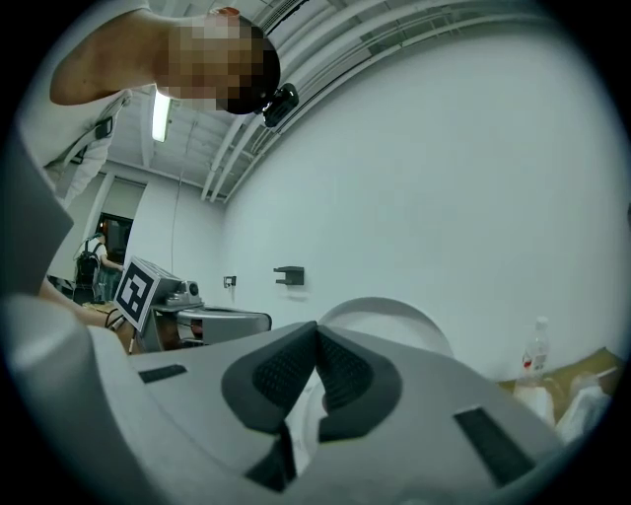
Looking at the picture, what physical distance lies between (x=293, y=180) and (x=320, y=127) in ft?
1.482

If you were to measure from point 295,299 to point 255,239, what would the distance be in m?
0.738

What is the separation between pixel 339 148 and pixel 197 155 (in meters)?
2.317

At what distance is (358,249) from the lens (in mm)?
585

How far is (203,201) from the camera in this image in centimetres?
226.5

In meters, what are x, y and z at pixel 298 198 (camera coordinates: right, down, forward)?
(-0.117, -0.329, 0.929)

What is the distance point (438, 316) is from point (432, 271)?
138mm

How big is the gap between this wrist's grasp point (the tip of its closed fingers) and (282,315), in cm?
84.2

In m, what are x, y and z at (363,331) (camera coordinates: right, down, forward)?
(0.104, 0.183, 0.297)

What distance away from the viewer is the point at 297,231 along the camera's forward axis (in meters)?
0.877

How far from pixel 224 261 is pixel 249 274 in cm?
99.3

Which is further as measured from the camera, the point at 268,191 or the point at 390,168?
the point at 268,191

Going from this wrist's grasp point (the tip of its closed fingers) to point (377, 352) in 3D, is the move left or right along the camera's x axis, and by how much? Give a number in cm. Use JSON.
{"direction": "right", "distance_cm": 3.6}

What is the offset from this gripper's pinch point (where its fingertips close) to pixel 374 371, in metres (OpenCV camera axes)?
(0.030, -0.005, -0.060)

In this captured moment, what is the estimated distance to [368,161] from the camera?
611mm

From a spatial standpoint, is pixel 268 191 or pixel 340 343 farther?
pixel 268 191

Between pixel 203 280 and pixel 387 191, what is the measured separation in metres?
2.664

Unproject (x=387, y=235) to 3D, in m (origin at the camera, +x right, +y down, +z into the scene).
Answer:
(0.261, -0.052, 0.510)

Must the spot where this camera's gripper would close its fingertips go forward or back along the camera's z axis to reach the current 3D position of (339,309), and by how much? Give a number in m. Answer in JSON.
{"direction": "forward", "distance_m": 0.227}

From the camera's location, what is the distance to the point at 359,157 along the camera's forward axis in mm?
649

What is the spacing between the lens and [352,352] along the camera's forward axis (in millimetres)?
63

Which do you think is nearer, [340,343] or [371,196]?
[340,343]

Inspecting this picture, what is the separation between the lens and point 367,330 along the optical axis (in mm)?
292

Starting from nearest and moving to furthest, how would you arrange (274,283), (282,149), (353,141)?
(353,141)
(274,283)
(282,149)

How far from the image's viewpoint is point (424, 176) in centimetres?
43.4

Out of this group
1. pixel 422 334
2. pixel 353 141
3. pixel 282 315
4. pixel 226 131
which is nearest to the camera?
pixel 422 334

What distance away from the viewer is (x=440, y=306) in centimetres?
35.4
